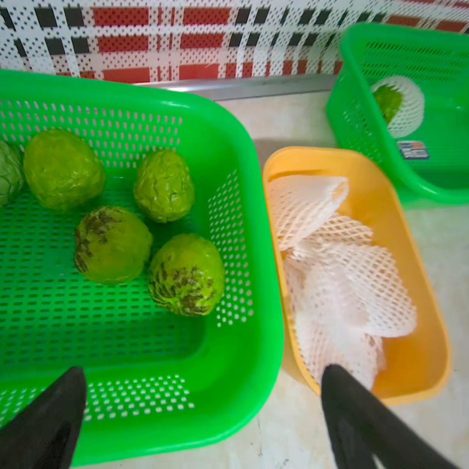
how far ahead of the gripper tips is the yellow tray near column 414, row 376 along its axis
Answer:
10.2 cm.
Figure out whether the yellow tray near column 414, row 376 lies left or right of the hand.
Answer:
Right.
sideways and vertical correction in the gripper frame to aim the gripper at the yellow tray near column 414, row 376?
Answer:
19.9 cm right and 13.9 cm down.
